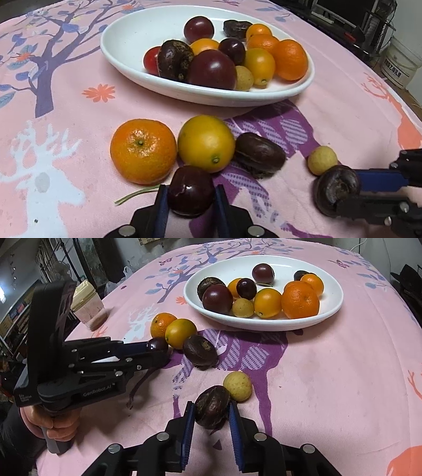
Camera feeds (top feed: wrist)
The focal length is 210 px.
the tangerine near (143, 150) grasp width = 4.2 centimetres
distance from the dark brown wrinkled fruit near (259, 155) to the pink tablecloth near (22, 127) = 20.4 centimetres
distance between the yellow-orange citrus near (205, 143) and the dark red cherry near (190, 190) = 2.9 centimetres
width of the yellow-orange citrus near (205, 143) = 3.6 centimetres
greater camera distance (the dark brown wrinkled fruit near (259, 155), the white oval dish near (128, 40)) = the white oval dish
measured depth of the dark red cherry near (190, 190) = 11.0 centimetres
